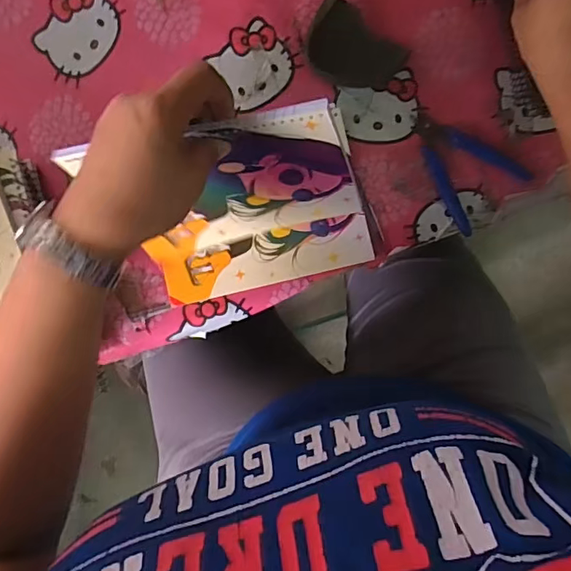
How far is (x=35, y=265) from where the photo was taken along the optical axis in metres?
0.27

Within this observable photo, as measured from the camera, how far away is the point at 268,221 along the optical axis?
441 mm

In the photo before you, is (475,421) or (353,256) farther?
(353,256)

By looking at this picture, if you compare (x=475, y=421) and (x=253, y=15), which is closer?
(x=475, y=421)

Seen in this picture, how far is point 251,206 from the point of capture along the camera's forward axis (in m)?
0.42

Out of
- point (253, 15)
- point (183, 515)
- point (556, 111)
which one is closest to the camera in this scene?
point (183, 515)

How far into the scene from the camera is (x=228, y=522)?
250 millimetres

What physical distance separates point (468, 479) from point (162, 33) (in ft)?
1.51

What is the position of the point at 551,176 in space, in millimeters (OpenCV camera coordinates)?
(248, -102, 448)

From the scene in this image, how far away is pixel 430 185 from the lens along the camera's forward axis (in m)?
0.46

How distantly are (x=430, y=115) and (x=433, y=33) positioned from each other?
0.250 ft

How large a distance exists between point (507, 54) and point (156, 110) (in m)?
0.35

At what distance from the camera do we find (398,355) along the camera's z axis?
52.2 cm

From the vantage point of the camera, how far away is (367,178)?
0.47 m

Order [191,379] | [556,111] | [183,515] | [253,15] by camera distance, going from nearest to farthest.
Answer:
[183,515]
[556,111]
[253,15]
[191,379]

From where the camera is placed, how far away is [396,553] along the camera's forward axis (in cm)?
21.0

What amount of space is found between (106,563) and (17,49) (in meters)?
0.46

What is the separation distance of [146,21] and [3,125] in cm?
16.9

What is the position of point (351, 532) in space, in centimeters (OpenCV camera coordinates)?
(3.0, 11.3, 22.5)

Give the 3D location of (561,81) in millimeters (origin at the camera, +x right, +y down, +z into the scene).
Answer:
(198, -146, 343)

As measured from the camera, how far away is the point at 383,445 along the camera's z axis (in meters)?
0.25

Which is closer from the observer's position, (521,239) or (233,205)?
(233,205)

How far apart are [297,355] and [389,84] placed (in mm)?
330
